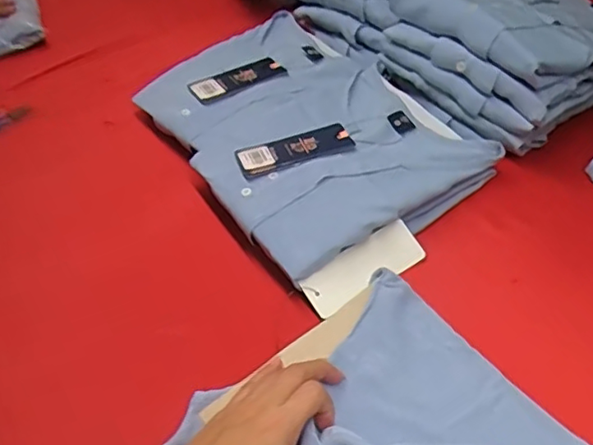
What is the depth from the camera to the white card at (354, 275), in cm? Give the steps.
Edge pixels: (308, 300), (414, 236)
Physical size across the line of sight ≈ 11.4 cm
Apparent size = sqrt((414 - 308)^2 + (300 - 236)^2) = 124 px
Focal length ≈ 600 px
Depth = focal length * physical size / apparent size = 600 * 11.4 / 124 = 55.2 cm
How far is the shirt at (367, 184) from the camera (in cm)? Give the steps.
Edge pixels: (279, 265), (497, 142)
Physical size across the line of sight ≈ 26.6 cm
Apparent size = sqrt((497 - 279)^2 + (265 - 142)^2) = 250 px
Depth = focal length * physical size / apparent size = 600 * 26.6 / 250 = 63.8 cm
